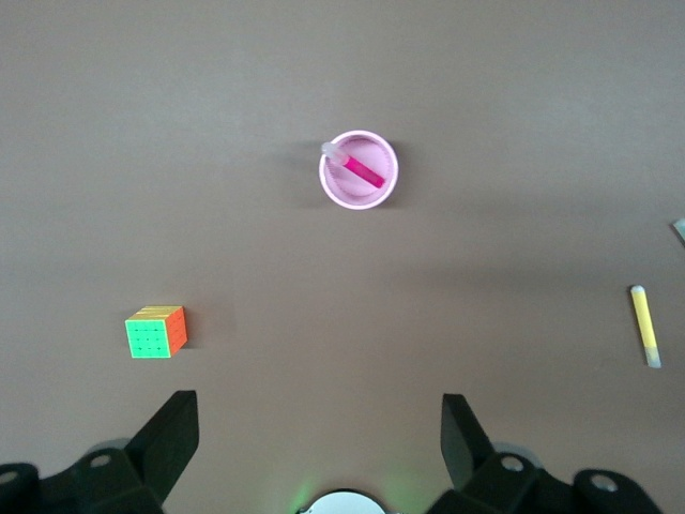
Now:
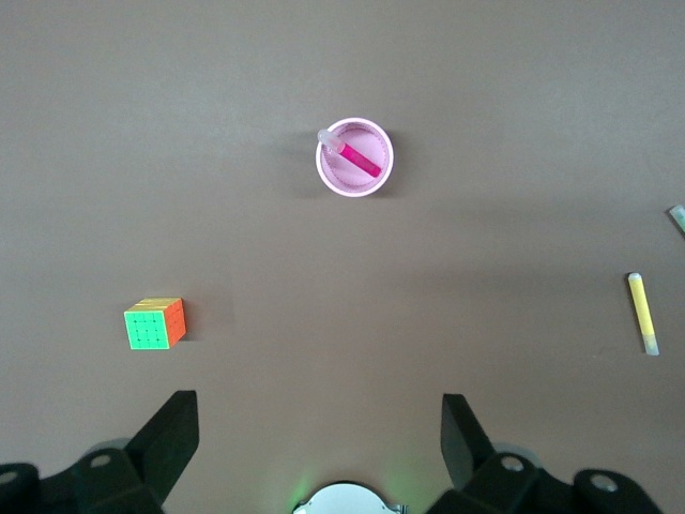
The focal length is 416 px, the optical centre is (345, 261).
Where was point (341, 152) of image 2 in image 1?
[345, 164]
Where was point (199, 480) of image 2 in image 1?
[199, 487]
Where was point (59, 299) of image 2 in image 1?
[60, 306]
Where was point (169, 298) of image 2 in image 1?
[171, 306]
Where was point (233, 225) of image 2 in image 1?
[235, 234]
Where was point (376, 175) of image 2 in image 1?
[379, 186]
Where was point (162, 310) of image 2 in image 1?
[163, 318]
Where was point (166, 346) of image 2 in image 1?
[167, 354]
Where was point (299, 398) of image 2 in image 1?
[300, 407]
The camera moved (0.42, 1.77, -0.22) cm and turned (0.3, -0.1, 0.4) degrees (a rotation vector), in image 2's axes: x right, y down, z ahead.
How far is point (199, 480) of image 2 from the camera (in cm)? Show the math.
In image 1: (199, 487)
Lens distortion: small
Without the rotation = (199, 487) rotated by (-0.3, 0.1, -0.4) degrees = (201, 491)
Parallax in y = 491 - 480 = 11 px
Pixels from centre = 491 - 261 = 230 px
Depth = (focal length × move down - pixels from centre × move ahead) / parallax = (416 × 1.77 - 230 × (-0.22)) / 11 = (736.32 - (-50.6)) / 11 = 786.92 / 11 = 71.5 cm
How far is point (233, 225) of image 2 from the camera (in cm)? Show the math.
In image 1: (235, 234)
Lens distortion: small
Without the rotation = (235, 234) rotated by (-0.3, 0.1, -0.4) degrees = (236, 237)
Parallax in y = 237 - 225 = 12 px
Pixels from centre = 237 - 261 = -24 px
Depth = (focal length × move down - pixels from centre × move ahead) / parallax = (416 × 1.77 - (-24) × (-0.22)) / 12 = (736.32 - 5.28) / 12 = 731.04 / 12 = 60.9 cm
